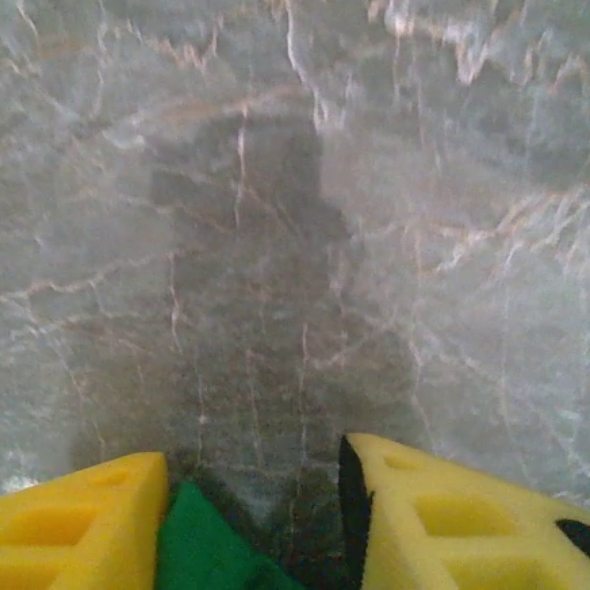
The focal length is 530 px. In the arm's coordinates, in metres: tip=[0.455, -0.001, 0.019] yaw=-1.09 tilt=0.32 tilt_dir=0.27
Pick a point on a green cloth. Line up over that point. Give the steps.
Green cloth: pixel (202, 555)
Where the gripper would land: (250, 453)
Gap right in the image ~ -0.009 m
Gap up in the image ~ -0.013 m
Image right, in the arm's axes = (cos(yaw), sin(yaw)) = (cos(-1.09), sin(-1.09)) = (0.462, -0.887)
Image up, in the arm's axes = (-sin(yaw), cos(yaw)) = (0.887, 0.462)
Move = gap right * image right + gap up * image up = -0.009 * (0.462, -0.887) + (-0.013) * (0.887, 0.462) = (-0.016, 0.002) m
New position = tip + move = (0.455, -0.001) + (-0.016, 0.002) = (0.439, 0.001) m
Distance to move = sqrt((-0.016)**2 + 0.002**2) = 0.016 m
Lined up before moving (within 0.02 m)? 0.016 < 0.02, so yes
